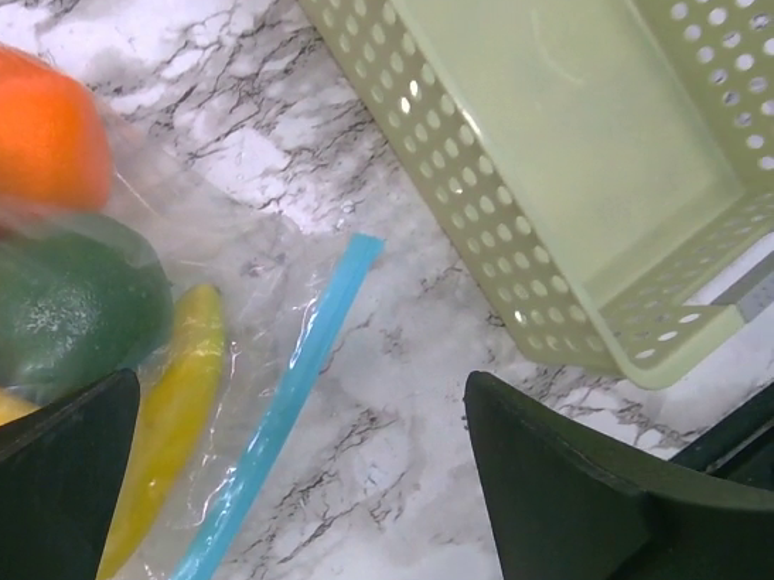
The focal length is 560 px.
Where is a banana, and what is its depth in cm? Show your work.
Position in the image: (173, 406)
Edge pixels: (118, 571), (218, 293)
Size in the image = √((218 − 118)² + (571 − 293)²) = 295 px
True size ≈ 11.1 cm
Distance = focal length × true size / size in the image = 560 × 11.1 / 295 = 21.1 cm
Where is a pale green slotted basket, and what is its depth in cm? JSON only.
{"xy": [548, 180], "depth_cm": 31.7}
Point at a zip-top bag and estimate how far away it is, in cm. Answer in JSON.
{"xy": [229, 236], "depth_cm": 27.6}
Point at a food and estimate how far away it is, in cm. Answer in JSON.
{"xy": [67, 321], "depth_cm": 16.8}
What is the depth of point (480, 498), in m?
0.293
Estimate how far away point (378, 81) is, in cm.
26.5
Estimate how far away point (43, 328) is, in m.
0.163
